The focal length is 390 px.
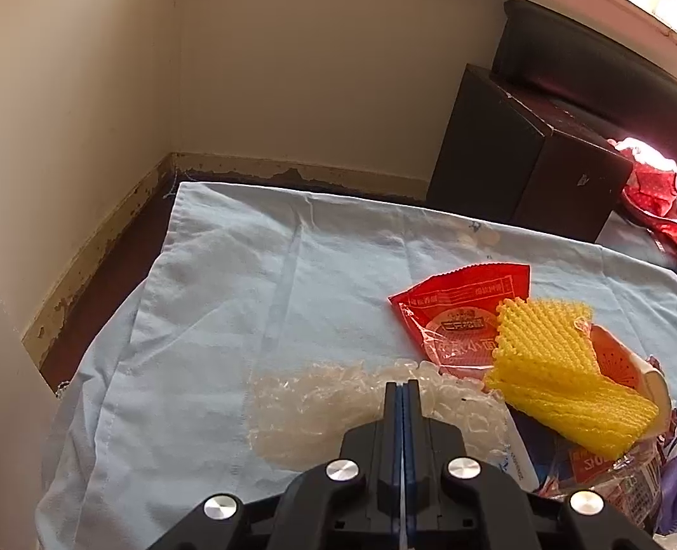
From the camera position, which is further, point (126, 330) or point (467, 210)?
point (467, 210)

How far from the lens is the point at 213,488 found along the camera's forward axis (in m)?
0.149

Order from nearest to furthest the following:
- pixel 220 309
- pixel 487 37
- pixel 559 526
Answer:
pixel 559 526
pixel 220 309
pixel 487 37

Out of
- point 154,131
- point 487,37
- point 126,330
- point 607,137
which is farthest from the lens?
point 154,131

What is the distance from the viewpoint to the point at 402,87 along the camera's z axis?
1149 millimetres

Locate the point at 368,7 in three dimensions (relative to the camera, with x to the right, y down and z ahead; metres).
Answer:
(0.055, -0.804, 0.977)

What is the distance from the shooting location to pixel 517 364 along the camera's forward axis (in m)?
0.165

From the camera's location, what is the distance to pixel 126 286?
91.2cm

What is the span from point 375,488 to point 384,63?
1.250m

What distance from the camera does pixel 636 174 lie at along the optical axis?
2.522 feet

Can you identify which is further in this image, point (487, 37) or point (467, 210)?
point (487, 37)

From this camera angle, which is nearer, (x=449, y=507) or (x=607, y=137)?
(x=449, y=507)

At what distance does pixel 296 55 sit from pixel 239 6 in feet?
0.853

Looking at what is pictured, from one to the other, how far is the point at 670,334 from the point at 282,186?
1.265 meters

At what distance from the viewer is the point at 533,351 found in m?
0.166

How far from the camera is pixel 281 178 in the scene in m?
1.368

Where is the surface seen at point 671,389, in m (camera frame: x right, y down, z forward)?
(0.265, 0.091, 0.221)

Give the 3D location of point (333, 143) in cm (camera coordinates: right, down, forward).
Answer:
(-2.8, -45.2, 130.7)

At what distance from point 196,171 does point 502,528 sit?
4.872 ft

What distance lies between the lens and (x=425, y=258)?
0.299 m

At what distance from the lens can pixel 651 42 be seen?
0.851 metres

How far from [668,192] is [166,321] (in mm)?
1190

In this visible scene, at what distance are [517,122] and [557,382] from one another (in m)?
0.637
